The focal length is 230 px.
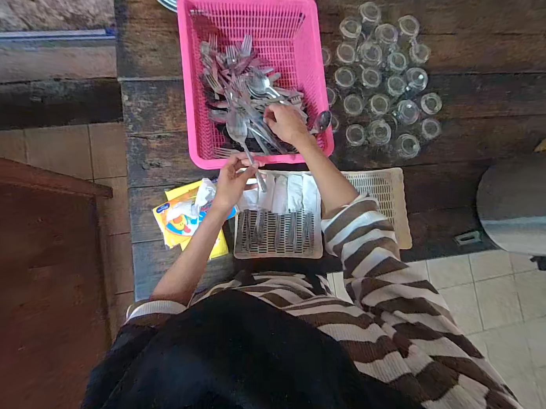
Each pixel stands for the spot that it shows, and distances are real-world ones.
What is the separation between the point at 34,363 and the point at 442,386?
0.931 metres

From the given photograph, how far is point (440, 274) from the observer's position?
1.351 metres

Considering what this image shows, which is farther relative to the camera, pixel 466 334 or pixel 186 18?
pixel 466 334

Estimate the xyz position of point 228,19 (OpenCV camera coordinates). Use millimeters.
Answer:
(-107, -440, 554)

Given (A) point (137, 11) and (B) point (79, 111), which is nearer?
(A) point (137, 11)

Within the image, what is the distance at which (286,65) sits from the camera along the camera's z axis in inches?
24.70

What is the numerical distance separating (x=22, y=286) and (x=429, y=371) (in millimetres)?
927

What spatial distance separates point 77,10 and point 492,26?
1.535 meters

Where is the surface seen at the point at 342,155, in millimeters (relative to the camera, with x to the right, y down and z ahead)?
(192, -137, 647)

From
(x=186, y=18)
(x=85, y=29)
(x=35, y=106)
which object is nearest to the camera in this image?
(x=186, y=18)

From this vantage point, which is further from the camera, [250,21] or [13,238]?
[13,238]

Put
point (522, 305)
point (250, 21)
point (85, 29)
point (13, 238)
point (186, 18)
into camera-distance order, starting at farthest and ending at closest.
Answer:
1. point (522, 305)
2. point (85, 29)
3. point (13, 238)
4. point (250, 21)
5. point (186, 18)

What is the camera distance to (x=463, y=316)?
1328mm

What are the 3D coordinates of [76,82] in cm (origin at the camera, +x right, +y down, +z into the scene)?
(-105.8, -66.1, 125.6)

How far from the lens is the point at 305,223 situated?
0.609 metres

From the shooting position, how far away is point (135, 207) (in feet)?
1.860

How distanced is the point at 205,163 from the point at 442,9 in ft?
2.895

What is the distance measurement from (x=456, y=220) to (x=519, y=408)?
0.569 m

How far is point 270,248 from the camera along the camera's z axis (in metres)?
0.597

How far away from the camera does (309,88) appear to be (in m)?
0.579

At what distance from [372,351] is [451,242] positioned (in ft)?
1.951

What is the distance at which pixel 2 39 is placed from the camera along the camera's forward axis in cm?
103.1

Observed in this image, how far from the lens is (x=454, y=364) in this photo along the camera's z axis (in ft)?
0.652
